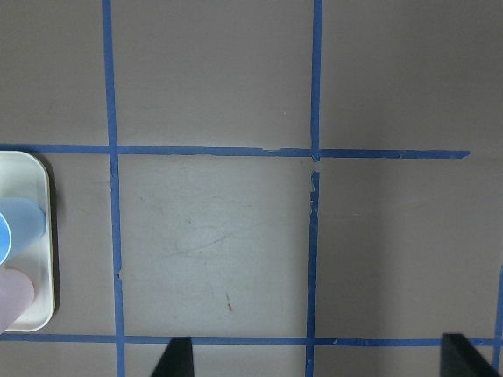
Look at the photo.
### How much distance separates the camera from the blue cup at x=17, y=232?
43.0 centimetres

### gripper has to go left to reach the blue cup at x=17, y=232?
yes

